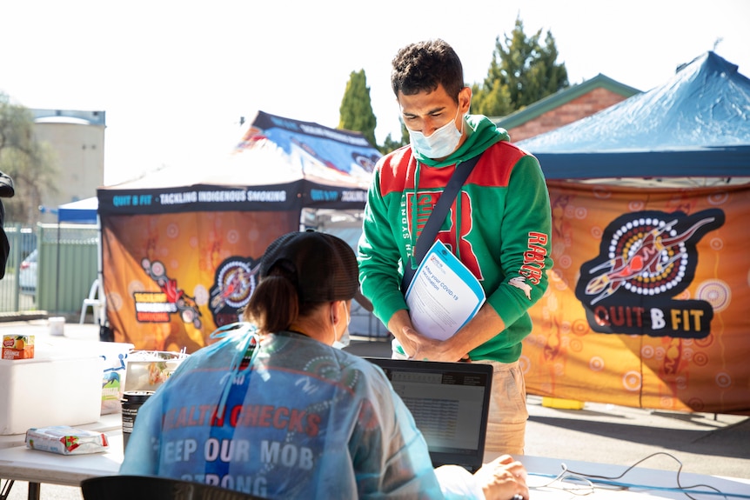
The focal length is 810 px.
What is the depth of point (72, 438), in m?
2.44
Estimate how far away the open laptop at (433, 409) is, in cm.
207.2
